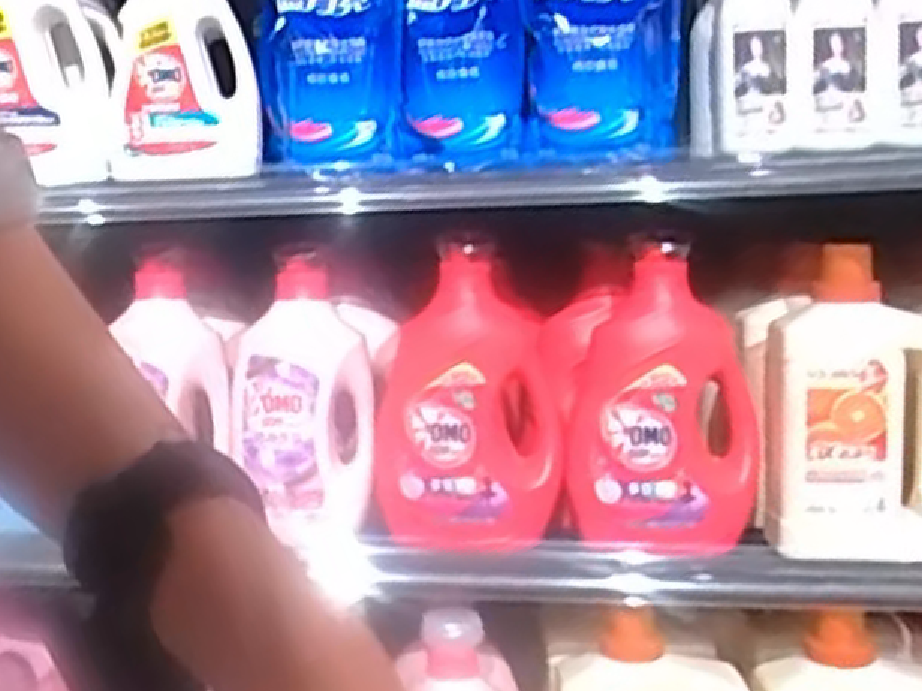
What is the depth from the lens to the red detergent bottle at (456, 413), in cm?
123.3
